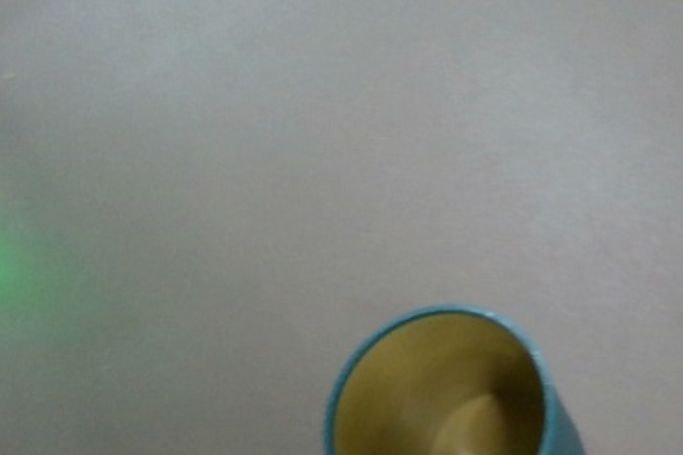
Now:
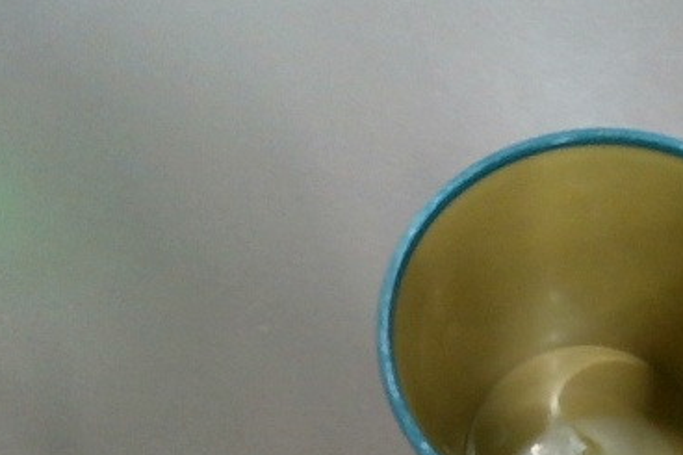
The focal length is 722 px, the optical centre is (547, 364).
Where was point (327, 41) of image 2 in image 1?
[373, 67]
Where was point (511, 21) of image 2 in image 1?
[546, 22]
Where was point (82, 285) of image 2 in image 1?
[171, 326]
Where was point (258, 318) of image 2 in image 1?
[352, 328]
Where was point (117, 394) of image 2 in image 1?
[224, 422]
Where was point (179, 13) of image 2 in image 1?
[225, 66]
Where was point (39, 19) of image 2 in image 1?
[92, 93]
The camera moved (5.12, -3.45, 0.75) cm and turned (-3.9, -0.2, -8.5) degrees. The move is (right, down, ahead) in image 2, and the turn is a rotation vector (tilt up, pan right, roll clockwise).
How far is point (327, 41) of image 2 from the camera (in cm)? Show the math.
In image 1: (373, 67)
Lens distortion: small
With the camera's turn undone = (373, 67) rotated by (3.9, 0.2, 8.5) degrees = (421, -15)
Disparity in x = 421 - 327 = 94 px
Pixels from centre = 421 - 547 = -126 px
Depth = (focal length * move right - pixels from centre * move ahead) / disparity = (722 * 5.12 - (-126) * 0.75) / 94 = (3696.64 - (-94.5)) / 94 = 3791.14 / 94 = 40.3 cm
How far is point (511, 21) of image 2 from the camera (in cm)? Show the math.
In image 1: (546, 22)
Lens distortion: small
With the camera's turn undone = (546, 22) rotated by (3.9, 0.2, 8.5) degrees = (605, -36)
Disparity in x = 605 - 511 = 94 px
Pixels from centre = 605 - 547 = 58 px
Depth = (focal length * move right - pixels from centre * move ahead) / disparity = (722 * 5.12 - 58 * 0.75) / 94 = (3696.64 - 43.5) / 94 = 3653.14 / 94 = 38.9 cm
